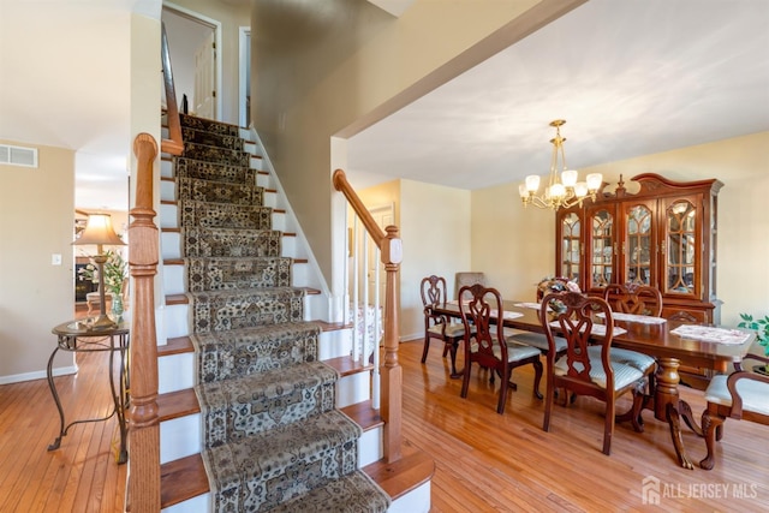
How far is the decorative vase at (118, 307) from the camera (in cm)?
237.7
